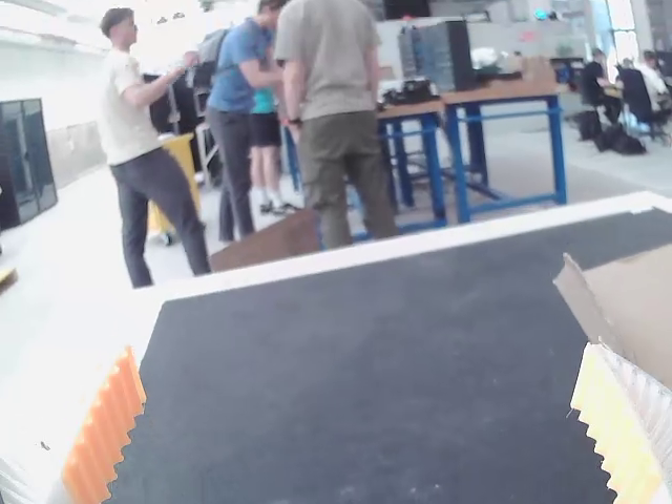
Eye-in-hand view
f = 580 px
For this image, determine the depth of the surface at x=101, y=282. Answer in cm.
Along the camera's viewing axis, the surface at x=101, y=282 is 407.2 centimeters out.
For this image, determine the depth of the surface at x=217, y=120. Answer in cm.
Along the camera's viewing axis, the surface at x=217, y=120 is 374.1 centimeters out.
For this image, determine the depth of the surface at x=148, y=446. Answer in cm.
Along the camera's viewing axis, the surface at x=148, y=446 is 53.3 centimeters out.
For this image, determine the depth of the surface at x=307, y=475. Answer in cm.
Along the camera's viewing axis, the surface at x=307, y=475 is 47.1 centimeters out.
For this image, determine the depth of the surface at x=250, y=237. Answer in cm.
Along the camera's viewing axis, the surface at x=250, y=237 is 299.0 centimeters out.
For this image, determine the depth of the surface at x=441, y=313. Answer in cm.
Along the camera's viewing axis, the surface at x=441, y=313 is 76.1 centimeters out.
I'd like to know the distance between the surface at x=101, y=282 and the surface at x=250, y=237. Answer in cm.
The straight-line distance between the surface at x=101, y=282 and the surface at x=250, y=237 is 181.7 centimeters.
In three-dimensional space, how far apart are the surface at x=44, y=391 and the surface at x=441, y=313, in cm?
The 3D distance between the surface at x=44, y=391 and the surface at x=441, y=313 comes to 56.4 centimeters.
